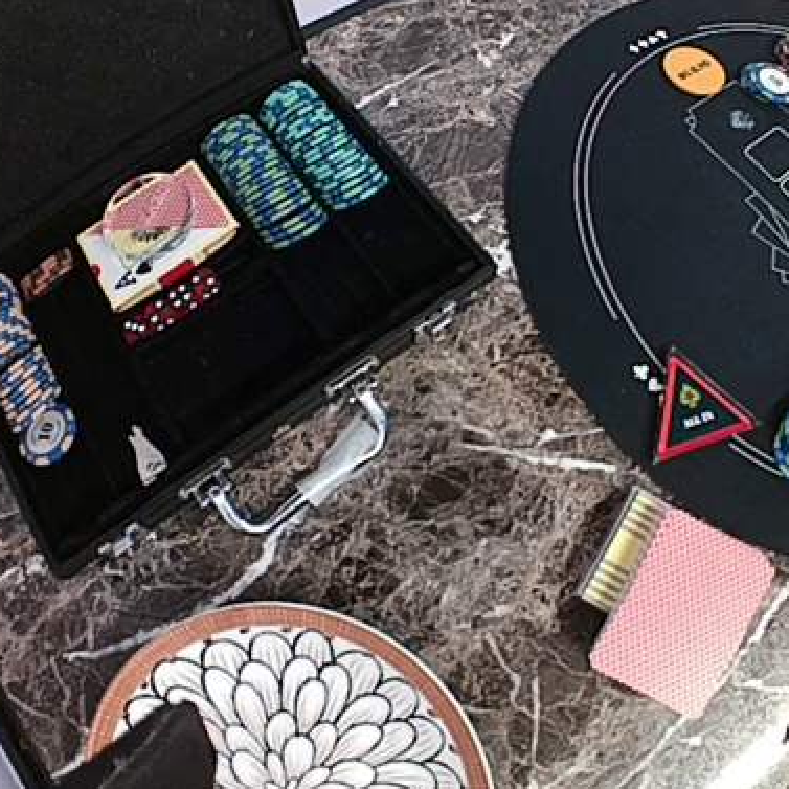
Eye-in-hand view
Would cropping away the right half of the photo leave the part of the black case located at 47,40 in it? Yes.
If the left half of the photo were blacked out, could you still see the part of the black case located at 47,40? No.
